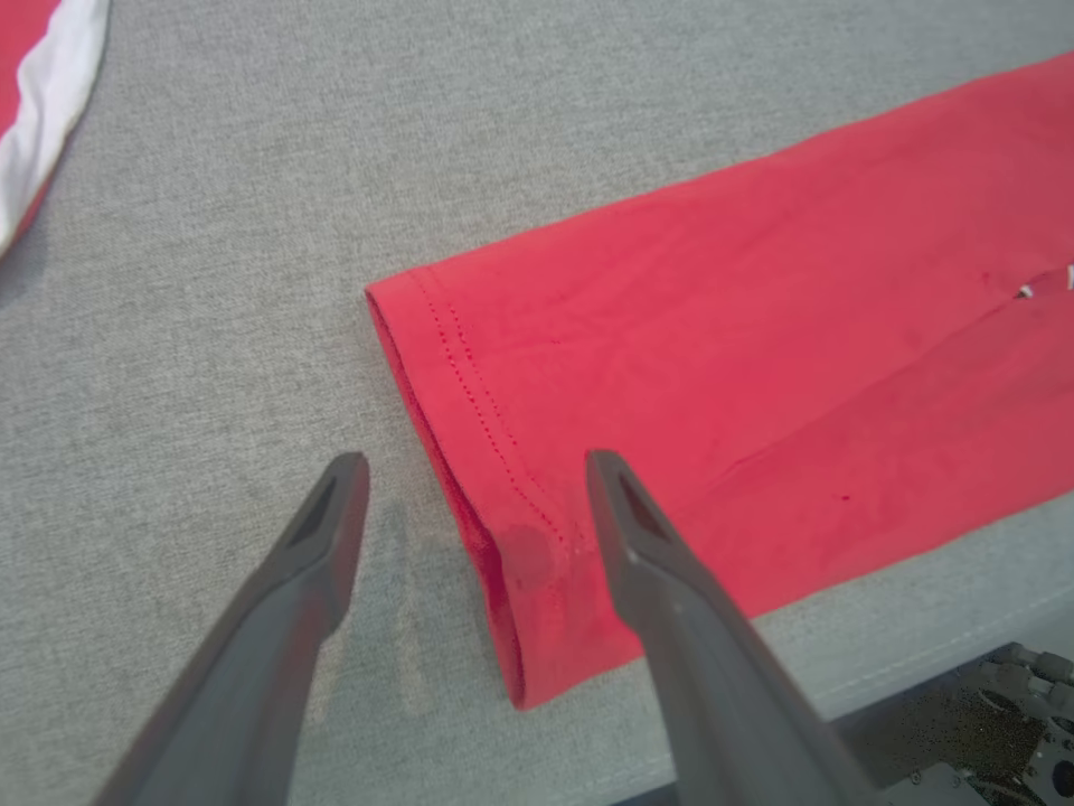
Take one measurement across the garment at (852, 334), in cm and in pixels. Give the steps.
True span: about 14.0 cm
Edges: (786, 150), (930, 548)
Span in the image = sqrt((930 - 786)^2 + (548 - 150)^2) = 423 px
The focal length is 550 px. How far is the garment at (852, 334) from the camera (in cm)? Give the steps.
Depth = focal length * true span / span in the image = 550 * 14.0 / 423 = 18.2 cm
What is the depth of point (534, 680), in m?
0.146
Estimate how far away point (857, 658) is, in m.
0.178
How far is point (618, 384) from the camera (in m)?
0.156
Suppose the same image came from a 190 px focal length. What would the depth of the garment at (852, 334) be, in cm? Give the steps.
Depth = focal length * true span / span in the image = 190 * 14.0 / 423 = 6.3 cm
